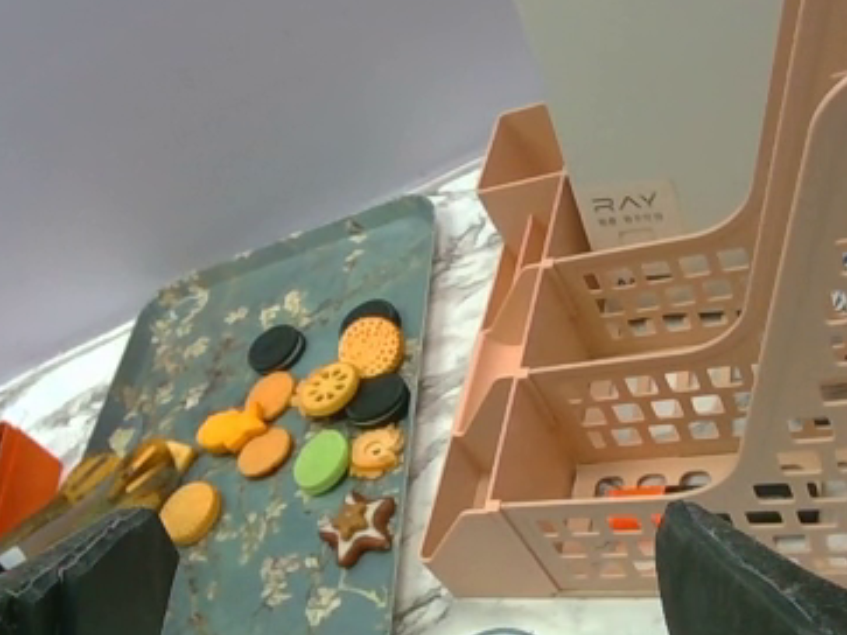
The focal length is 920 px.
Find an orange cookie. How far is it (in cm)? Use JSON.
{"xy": [269, 449], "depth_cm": 64.5}
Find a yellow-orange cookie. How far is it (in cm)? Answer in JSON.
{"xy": [372, 344], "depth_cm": 64.7}
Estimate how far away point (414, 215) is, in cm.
75.9
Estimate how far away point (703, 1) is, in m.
0.43
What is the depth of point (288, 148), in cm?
76.7
